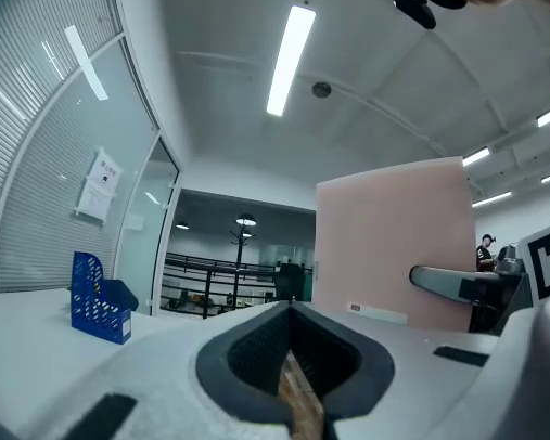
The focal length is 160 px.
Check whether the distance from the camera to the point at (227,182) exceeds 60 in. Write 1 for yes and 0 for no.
1
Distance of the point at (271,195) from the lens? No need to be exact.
The point at (271,195) lies at roughly 290 cm from the camera.
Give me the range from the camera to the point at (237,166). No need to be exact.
The point at (237,166) is at a depth of 290 cm.
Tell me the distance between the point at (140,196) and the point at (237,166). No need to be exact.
Between the point at (140,196) and the point at (237,166), the distance is 172 cm.
